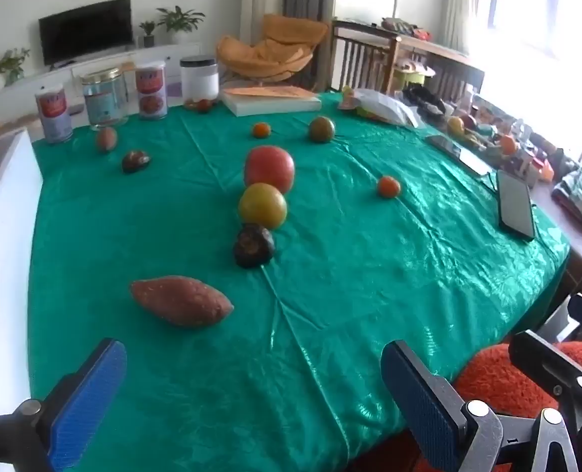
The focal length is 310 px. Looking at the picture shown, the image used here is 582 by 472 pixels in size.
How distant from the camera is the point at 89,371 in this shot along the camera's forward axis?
0.07 meters

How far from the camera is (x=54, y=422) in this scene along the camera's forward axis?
0.159ft

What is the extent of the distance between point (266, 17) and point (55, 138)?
96.37 inches

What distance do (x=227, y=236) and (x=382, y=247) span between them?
0.18m

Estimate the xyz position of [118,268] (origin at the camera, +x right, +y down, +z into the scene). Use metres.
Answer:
(-0.175, 0.032, 0.280)

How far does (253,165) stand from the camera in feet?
1.17

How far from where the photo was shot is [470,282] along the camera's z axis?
0.33 m

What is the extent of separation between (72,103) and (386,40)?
2.69 metres

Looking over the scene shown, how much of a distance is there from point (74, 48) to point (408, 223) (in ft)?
9.99

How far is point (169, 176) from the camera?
413 millimetres

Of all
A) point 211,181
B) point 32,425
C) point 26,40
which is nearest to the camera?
point 32,425

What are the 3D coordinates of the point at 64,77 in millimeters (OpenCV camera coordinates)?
(-1903, -1443, 1900)

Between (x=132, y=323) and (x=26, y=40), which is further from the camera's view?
(x=26, y=40)

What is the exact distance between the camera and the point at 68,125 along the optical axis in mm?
484

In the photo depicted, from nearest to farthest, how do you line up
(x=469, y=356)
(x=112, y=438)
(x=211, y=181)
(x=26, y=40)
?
(x=112, y=438), (x=469, y=356), (x=211, y=181), (x=26, y=40)

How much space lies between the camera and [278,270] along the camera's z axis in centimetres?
30.7

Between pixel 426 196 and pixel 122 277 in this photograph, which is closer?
pixel 122 277

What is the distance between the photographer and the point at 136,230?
0.32m

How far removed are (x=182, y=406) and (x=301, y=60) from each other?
2.10 meters

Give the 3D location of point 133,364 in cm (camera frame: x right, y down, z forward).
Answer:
(-12.4, 10.3, 20.9)

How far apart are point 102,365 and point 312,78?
2892mm

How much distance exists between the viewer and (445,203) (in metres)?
0.45

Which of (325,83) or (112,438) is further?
(325,83)
